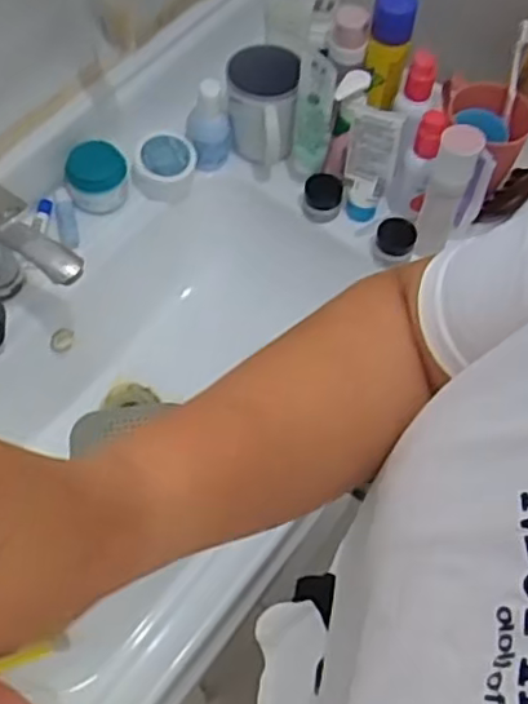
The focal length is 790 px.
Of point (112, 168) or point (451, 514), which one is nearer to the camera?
point (451, 514)

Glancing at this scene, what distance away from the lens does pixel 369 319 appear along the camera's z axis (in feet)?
1.225

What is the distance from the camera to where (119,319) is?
0.877 metres

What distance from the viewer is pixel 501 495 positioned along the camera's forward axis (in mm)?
273

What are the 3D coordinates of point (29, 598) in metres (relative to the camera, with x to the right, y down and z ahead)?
(-0.070, 0.073, 0.236)

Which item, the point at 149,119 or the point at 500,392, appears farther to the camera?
the point at 149,119

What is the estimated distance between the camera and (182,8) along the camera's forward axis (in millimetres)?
920

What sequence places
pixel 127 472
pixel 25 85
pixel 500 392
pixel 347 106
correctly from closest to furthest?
pixel 127 472 < pixel 500 392 < pixel 347 106 < pixel 25 85

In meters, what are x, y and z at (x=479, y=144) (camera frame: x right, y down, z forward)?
(0.197, -0.190, 0.716)

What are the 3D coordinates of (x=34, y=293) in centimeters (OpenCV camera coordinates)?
(-24.0, -6.1, 83.1)

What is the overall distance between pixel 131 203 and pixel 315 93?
23.5 centimetres

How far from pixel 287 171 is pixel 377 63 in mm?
149

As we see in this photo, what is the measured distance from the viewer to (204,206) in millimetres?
889

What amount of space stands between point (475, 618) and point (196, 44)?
0.797 meters

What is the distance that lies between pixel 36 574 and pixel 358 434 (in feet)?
0.553

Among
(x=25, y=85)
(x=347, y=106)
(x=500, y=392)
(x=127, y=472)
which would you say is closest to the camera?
(x=127, y=472)

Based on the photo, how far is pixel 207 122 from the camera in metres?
0.865

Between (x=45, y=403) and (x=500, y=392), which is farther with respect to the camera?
(x=45, y=403)

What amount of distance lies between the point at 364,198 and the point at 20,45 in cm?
38.2

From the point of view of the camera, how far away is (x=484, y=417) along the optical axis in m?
0.305

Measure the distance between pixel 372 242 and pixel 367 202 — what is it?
0.044m

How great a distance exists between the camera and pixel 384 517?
342 millimetres

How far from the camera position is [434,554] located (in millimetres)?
295
